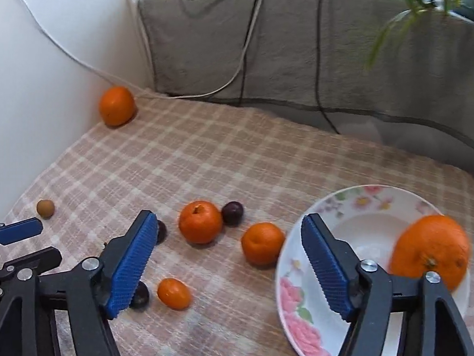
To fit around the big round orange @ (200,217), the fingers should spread 4.0 cm.
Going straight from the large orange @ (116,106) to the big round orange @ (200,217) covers 27.0 cm.
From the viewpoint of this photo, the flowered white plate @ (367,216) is 19.3 cm away.
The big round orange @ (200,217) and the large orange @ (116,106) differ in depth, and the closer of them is the big round orange.
